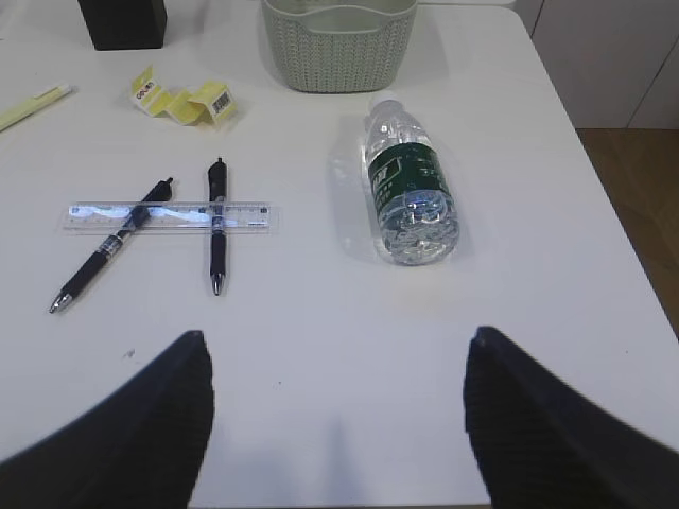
The lateral shift required before the jaws line up with the ruler near (86, 216) is 20 centimeters left.
To be aimed dead at the basket near (333, 47), I should move in my camera view up.
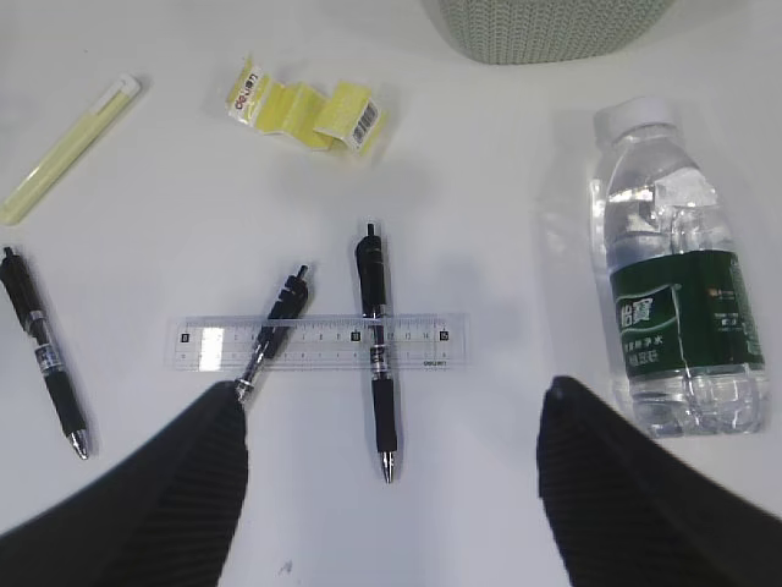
The lateral shift required before the jaws line up with the yellow pen near (124, 91) is 17 centimeters left.
To be aimed dead at the yellow pen near (124, 91), I should move in my camera view up.
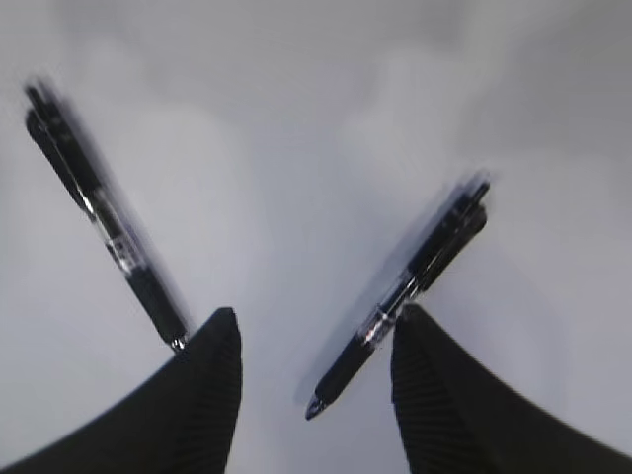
The lateral shift required before the jaws line up with the black pen near (464, 221) is 7 centimeters right.
